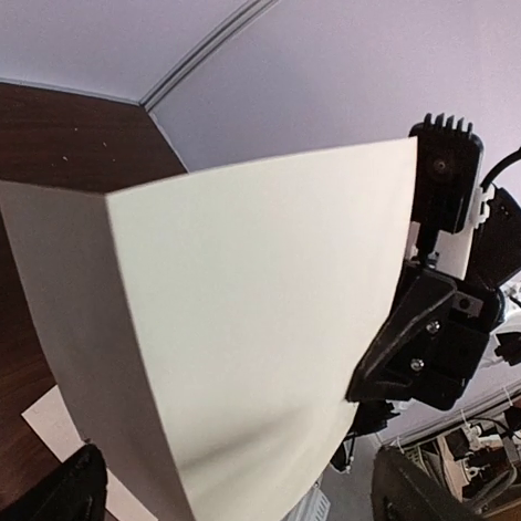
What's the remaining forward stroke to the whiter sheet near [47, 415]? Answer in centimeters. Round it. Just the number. 14
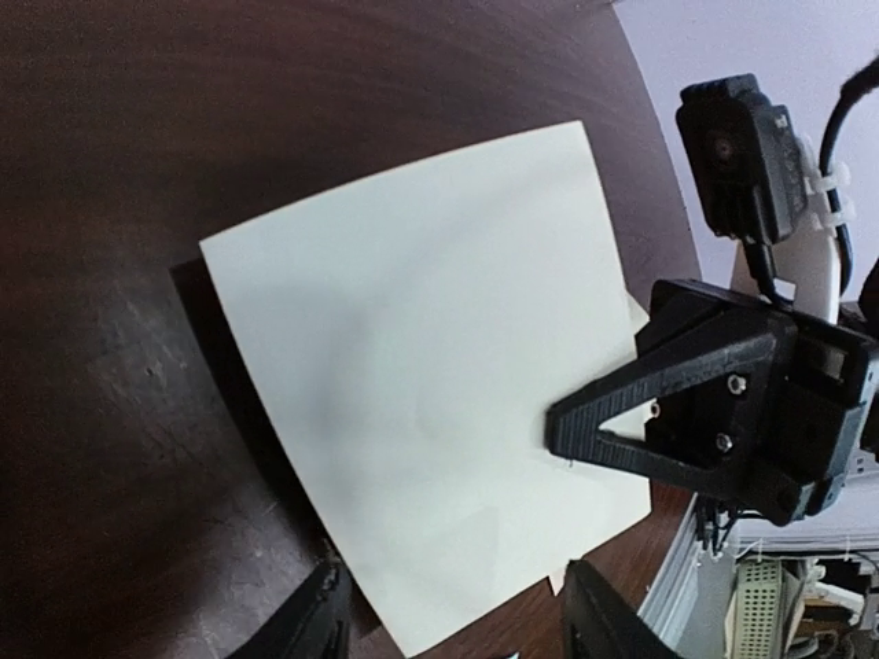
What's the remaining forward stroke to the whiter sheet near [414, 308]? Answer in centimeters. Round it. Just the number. 4
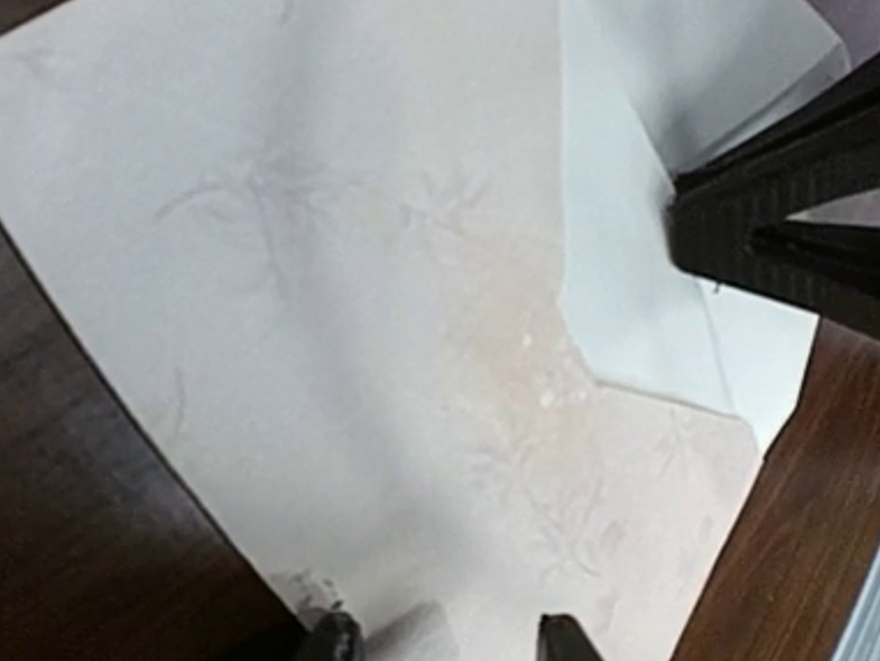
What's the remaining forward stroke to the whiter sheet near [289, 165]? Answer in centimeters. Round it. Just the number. 3
